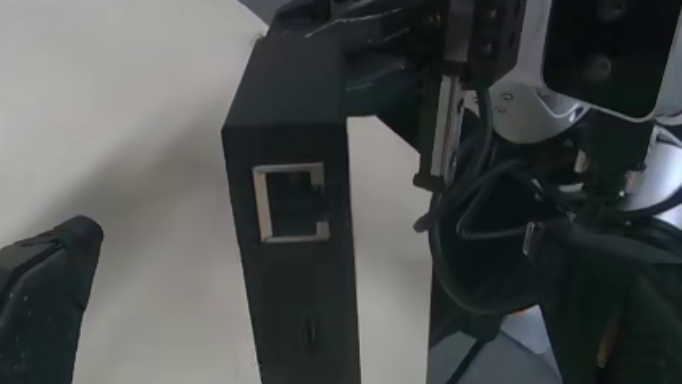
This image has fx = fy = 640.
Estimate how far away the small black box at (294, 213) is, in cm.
10.3
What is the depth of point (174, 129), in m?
0.375
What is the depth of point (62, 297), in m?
0.086
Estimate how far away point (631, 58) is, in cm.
15.8
